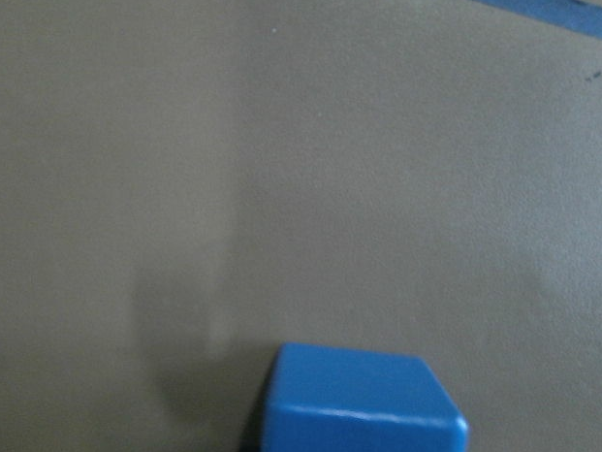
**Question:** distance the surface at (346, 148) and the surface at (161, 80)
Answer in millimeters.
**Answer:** roughly 69 millimeters

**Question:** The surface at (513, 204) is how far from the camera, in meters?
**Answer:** Approximately 0.159 meters.

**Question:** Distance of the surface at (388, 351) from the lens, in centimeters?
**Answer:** It's about 16.2 centimeters away.

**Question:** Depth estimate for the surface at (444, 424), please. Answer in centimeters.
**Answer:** About 10.9 centimeters from the camera.

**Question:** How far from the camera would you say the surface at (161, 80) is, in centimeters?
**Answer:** Estimated at 15.7 centimeters.

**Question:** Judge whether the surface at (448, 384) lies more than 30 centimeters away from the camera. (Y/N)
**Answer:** N

